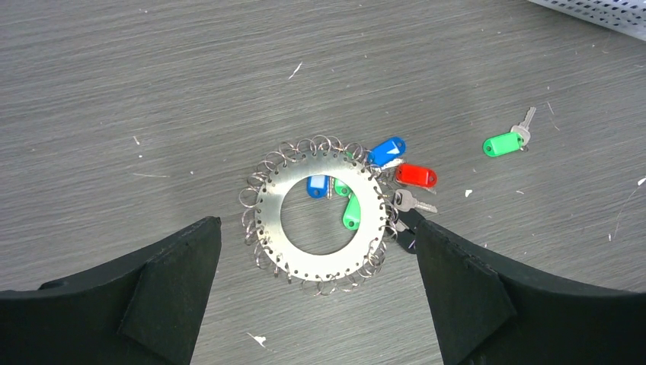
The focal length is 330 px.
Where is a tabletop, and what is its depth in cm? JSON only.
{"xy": [114, 91], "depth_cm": 34.6}
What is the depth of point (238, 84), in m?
0.361
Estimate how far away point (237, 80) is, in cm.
36.1
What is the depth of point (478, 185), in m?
0.379
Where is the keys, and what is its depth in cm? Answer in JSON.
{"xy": [415, 176], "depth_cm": 36.4}
